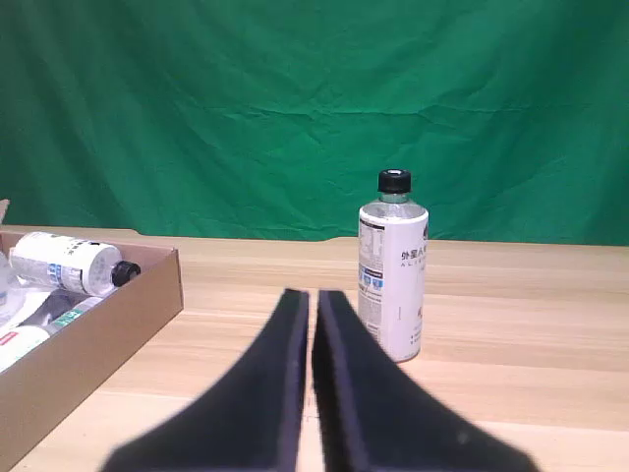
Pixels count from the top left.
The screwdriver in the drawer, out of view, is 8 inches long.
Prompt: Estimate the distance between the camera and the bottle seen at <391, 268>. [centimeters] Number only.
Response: 44.9

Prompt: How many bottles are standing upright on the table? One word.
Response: One

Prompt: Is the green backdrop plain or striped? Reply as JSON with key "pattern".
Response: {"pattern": "plain"}

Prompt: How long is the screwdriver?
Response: The screwdriver is 8 inches long.

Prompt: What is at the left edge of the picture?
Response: A box with bottles in it

